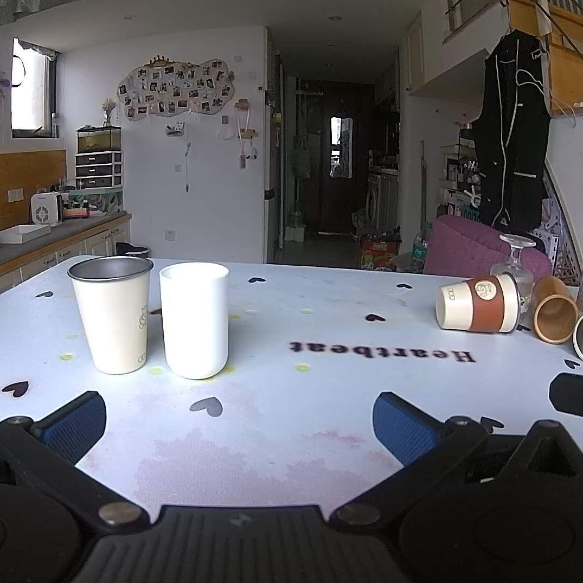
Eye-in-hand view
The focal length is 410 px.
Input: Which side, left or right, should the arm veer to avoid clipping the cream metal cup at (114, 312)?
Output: Right
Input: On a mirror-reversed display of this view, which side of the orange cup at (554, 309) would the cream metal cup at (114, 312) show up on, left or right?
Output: Right
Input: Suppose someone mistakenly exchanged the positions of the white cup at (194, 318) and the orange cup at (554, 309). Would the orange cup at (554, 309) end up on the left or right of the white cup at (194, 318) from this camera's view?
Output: Left
